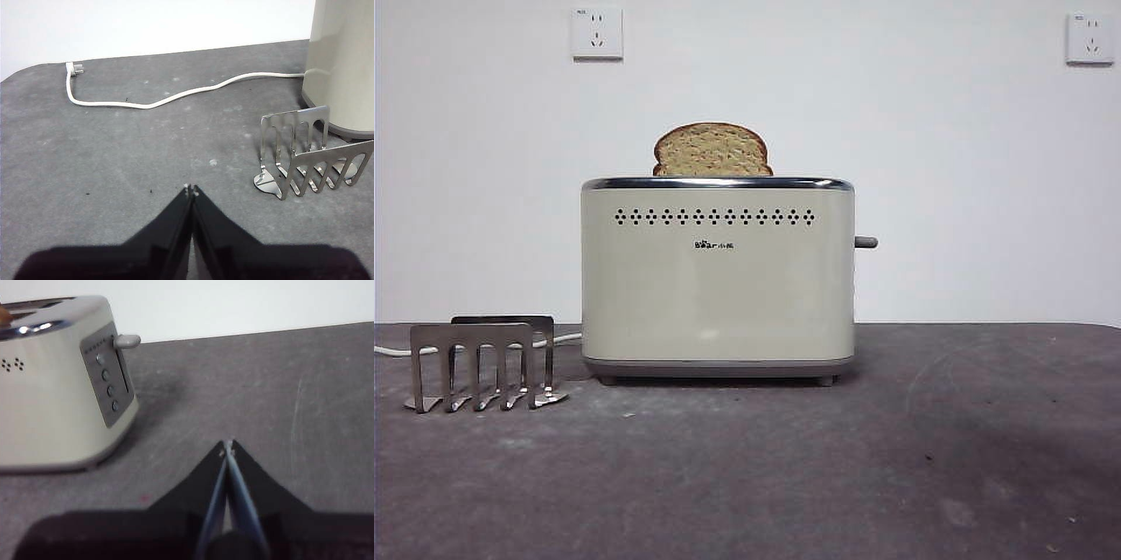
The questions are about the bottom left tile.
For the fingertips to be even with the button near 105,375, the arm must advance 10 in.
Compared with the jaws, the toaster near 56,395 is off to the left.
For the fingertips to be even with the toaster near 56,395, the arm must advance 8 in.
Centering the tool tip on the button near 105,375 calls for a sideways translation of 6 in to the left.
